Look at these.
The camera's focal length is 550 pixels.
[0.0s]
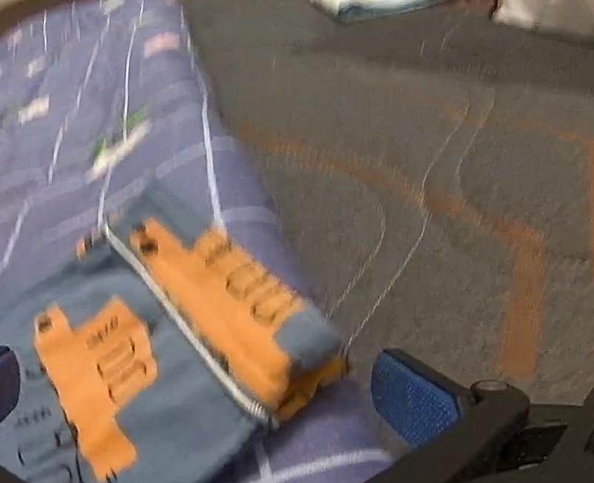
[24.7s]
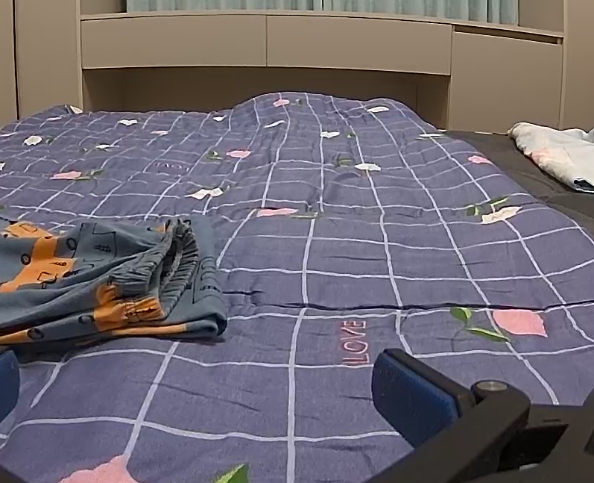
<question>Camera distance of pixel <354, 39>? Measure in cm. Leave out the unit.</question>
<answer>183.0</answer>
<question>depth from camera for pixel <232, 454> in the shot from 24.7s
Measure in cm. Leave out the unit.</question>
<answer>21.5</answer>
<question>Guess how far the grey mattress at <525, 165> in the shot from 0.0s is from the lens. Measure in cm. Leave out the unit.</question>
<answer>30.3</answer>
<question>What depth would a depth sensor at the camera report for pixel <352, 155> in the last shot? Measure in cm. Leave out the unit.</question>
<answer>84.7</answer>
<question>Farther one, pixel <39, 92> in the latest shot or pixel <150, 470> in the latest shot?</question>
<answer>pixel <39, 92> in the latest shot</answer>
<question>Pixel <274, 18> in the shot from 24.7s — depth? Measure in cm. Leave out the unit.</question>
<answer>180.5</answer>
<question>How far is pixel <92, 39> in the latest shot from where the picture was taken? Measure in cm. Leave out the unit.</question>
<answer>181.3</answer>
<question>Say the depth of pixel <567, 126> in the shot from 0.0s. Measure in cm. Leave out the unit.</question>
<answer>32.3</answer>
